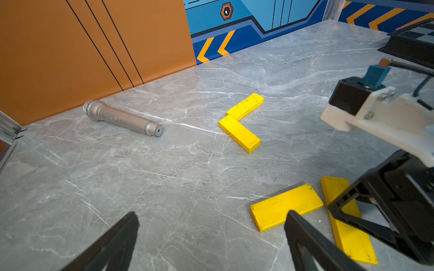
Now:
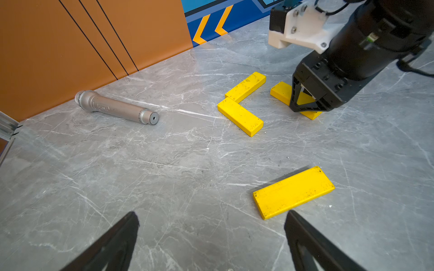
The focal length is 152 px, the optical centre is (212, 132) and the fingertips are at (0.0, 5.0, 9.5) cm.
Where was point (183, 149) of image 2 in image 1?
[185, 161]
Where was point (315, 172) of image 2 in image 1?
[306, 189]
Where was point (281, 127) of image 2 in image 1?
[276, 145]
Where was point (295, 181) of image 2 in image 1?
[289, 196]
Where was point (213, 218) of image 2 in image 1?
[212, 229]
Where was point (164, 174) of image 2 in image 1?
[167, 185]
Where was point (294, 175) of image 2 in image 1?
[288, 191]
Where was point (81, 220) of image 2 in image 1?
[85, 226]
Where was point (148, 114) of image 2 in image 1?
[153, 127]
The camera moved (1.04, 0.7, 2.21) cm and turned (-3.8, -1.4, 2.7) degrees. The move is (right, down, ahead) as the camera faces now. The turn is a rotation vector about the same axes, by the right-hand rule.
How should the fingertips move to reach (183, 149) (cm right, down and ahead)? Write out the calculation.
Same point in image 1: (185, 161)
Lens distortion: small
With the camera's turn undone = (185, 161) rotated by (3.8, 1.4, -2.7) degrees = (190, 152)
Parallax in x = 190 - 183 = 7 px, too small to triangulate
Estimated depth: about 26.9 cm
Right of the camera: about -5.2 cm
Down from the camera: about 2.8 cm
From the fingertips = (right, down, depth) - fingertips = (-5.2, 2.8, 26.9) - (0.0, 5.0, 9.5) = (-5.2, -2.2, 17.4) cm
Between the fingers? no
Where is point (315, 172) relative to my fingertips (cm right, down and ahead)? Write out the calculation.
Same point in image 1: (306, 189)
Lens distortion: small
With the camera's turn undone = (306, 189) rotated by (3.8, 1.4, -2.7) degrees = (311, 174)
Parallax in x = 311 - 315 = -4 px, too small to triangulate
Estimated depth: about 19.2 cm
Right of the camera: about 13.0 cm
Down from the camera: about 4.7 cm
From the fingertips = (right, down, depth) - fingertips = (13.0, 4.7, 19.2) - (0.0, 5.0, 9.5) = (13.0, -0.3, 9.7) cm
Between the fingers? no
